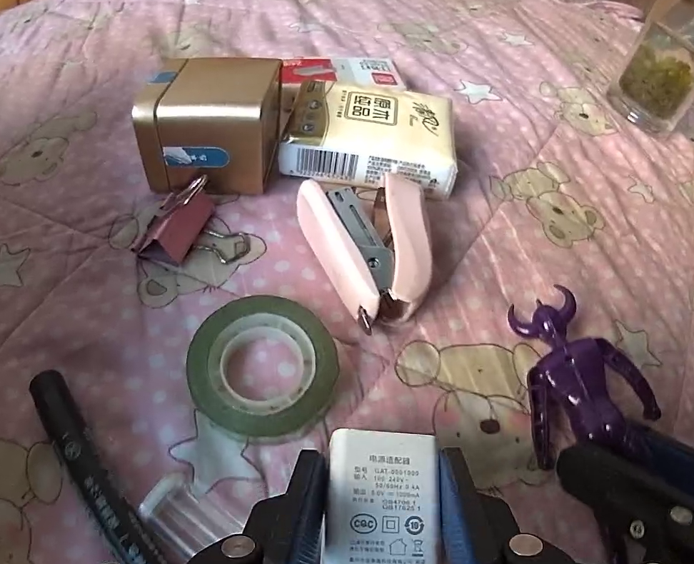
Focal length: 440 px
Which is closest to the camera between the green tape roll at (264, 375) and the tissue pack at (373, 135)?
the green tape roll
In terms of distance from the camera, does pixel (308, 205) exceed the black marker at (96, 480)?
yes
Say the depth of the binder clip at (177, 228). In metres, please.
about 0.157 metres
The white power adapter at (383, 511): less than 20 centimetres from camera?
yes
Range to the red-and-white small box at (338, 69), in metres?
about 0.226 metres
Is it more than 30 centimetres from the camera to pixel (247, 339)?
no
